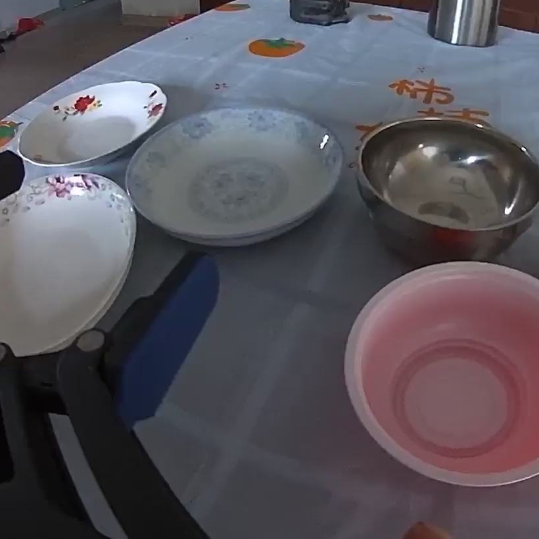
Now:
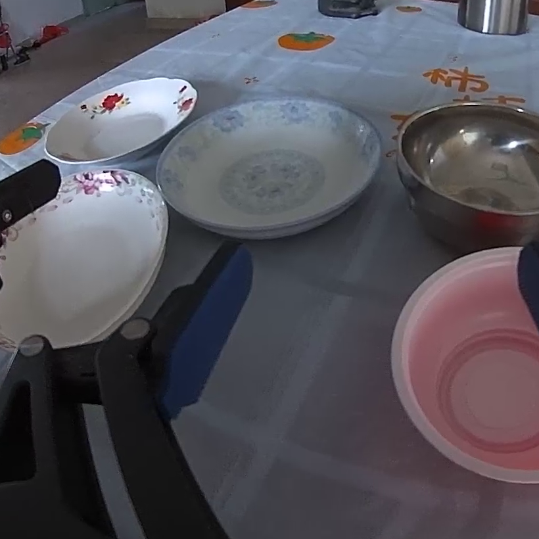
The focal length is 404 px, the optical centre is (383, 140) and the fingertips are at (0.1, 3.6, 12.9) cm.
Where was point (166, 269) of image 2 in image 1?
[133, 275]
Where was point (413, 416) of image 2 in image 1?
[366, 422]
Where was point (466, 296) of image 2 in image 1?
[420, 307]
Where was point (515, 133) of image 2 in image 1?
[474, 148]
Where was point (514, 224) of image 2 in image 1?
[469, 239]
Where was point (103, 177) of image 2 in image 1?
[74, 180]
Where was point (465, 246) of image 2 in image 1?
[421, 259]
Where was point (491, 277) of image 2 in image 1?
[446, 289]
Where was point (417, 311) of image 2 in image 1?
[371, 321]
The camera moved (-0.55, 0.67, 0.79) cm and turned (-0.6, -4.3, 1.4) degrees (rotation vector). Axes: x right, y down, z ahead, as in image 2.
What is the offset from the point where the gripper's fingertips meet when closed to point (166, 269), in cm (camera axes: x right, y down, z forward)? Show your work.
Same point in image 1: (133, 275)
Lens distortion: too large to triangulate
Estimated depth: about 22.6 cm
Right of the camera: about -14.1 cm
Down from the camera: about 8.4 cm
Offset = (right, down, depth) - fingertips = (-14.1, 8.4, 22.6) - (0.1, 3.6, 12.9) = (-14.2, 4.8, 9.7) cm
Is that point where the fingertips would close? no
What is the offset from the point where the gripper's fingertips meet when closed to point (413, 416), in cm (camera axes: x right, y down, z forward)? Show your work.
Same point in image 1: (366, 422)
Lens distortion: too large to triangulate
Estimated depth: about 11.6 cm
Right of the camera: about 1.1 cm
Down from the camera: about 9.6 cm
Offset = (right, down, depth) - fingertips = (1.1, 9.6, 11.6) - (0.1, 3.6, 12.9) = (1.0, 6.0, -1.3) cm
Is that point where the fingertips would close? no
